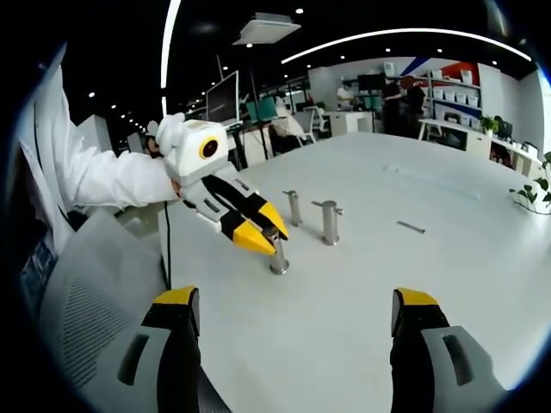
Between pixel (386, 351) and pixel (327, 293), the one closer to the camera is pixel (386, 351).
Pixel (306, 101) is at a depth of 5.359 metres.
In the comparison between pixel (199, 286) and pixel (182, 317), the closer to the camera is pixel (182, 317).
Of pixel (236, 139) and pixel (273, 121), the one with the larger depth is pixel (273, 121).
